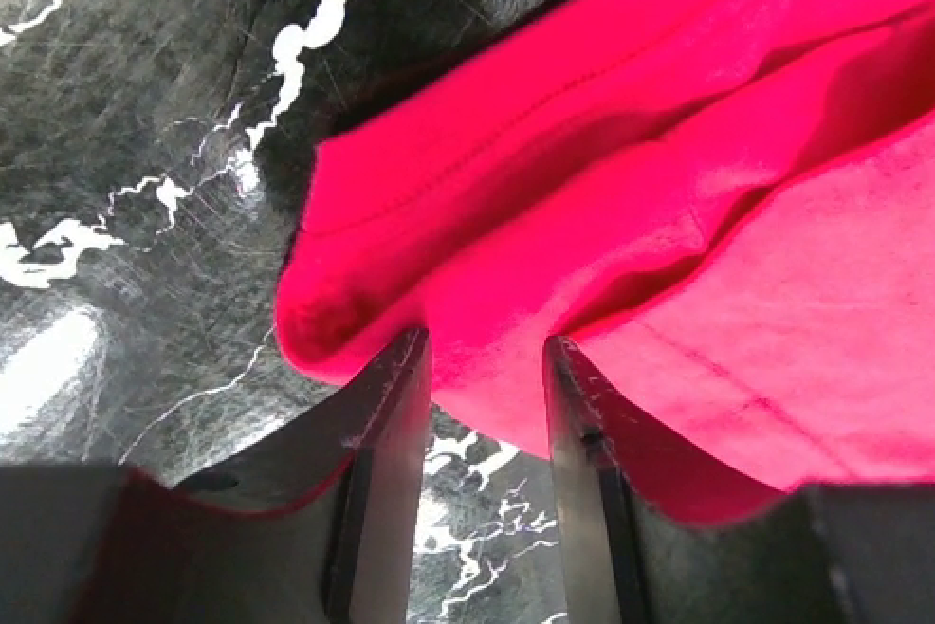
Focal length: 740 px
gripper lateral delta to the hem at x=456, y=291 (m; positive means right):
-0.006
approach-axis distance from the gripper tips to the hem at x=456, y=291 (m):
0.012
